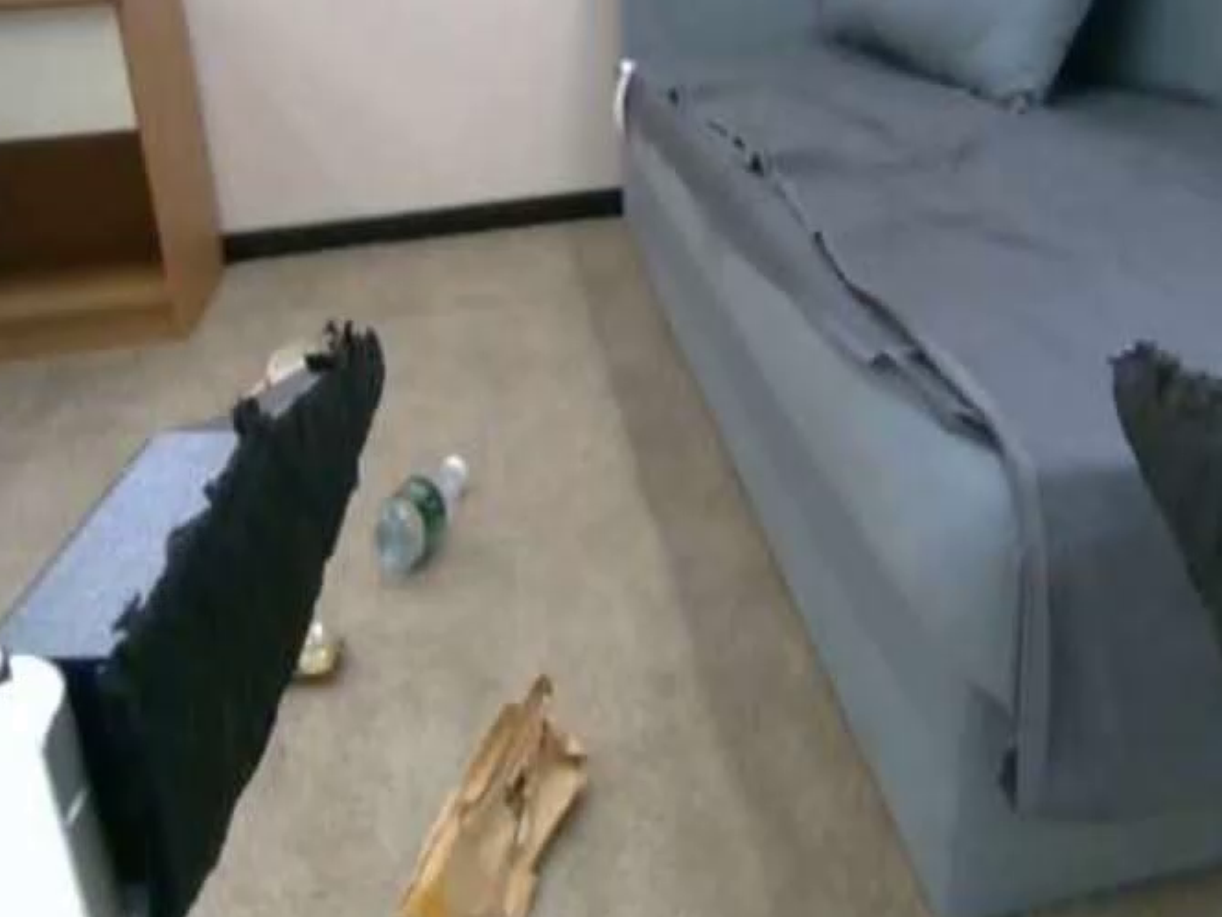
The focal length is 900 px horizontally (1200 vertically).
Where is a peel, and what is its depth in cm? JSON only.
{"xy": [503, 814], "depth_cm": 70.4}
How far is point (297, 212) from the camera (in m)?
1.822
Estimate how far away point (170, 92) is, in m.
1.565
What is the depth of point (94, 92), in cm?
138.7
